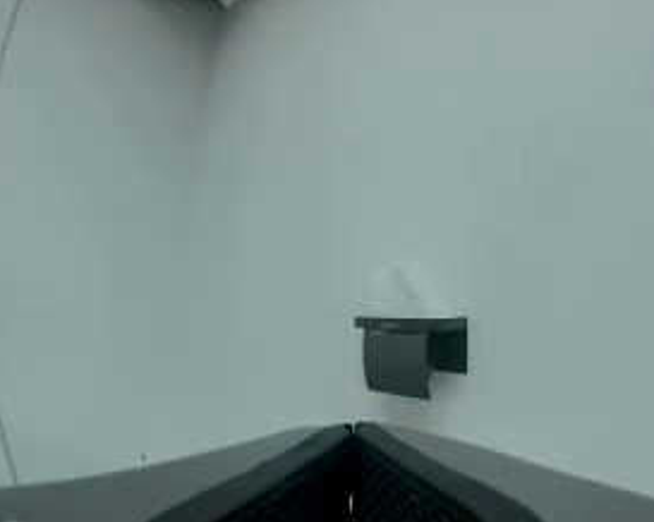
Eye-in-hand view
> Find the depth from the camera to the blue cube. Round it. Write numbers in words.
Not in this picture
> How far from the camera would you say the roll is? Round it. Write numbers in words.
Eighty-two centimetres
